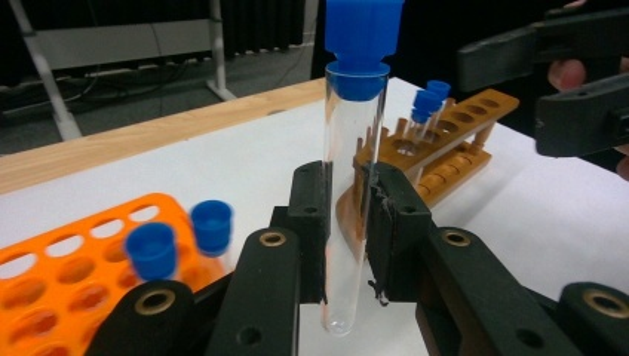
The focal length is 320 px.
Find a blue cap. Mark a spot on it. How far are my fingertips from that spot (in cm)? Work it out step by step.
Where the fingertips would meet: pixel (342, 199), depth ≈ 11.4 cm
Blue cap: pixel (211, 215), depth ≈ 12.7 cm
Forward = object depth - fingertip depth = 12.7 - 11.4 = 1.3 cm
Right of the fingertips ≈ -5.0 cm
Down from the fingertips ≈ 0.7 cm
Total distance = sqrt(forward^2 + right^2 + down^2) = sqrt(1.3^2 + (-5.0)^2 + 0.7^2) = 5.2 cm
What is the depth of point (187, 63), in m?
2.114
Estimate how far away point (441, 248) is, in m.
0.067
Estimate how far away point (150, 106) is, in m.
1.662
